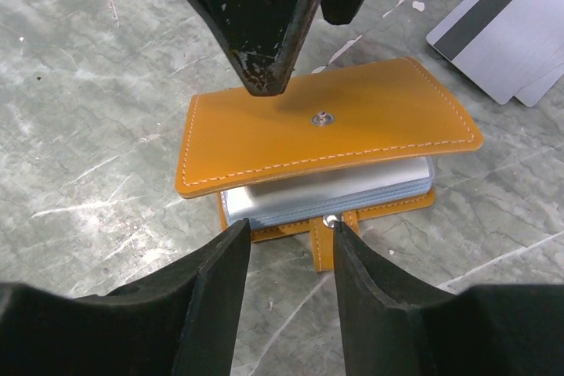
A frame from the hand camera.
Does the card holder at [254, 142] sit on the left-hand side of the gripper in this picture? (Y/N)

Y.

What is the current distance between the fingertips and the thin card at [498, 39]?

roughly 15.0 cm

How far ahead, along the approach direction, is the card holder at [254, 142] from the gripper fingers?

Roughly 0.9 cm ahead of the tips.

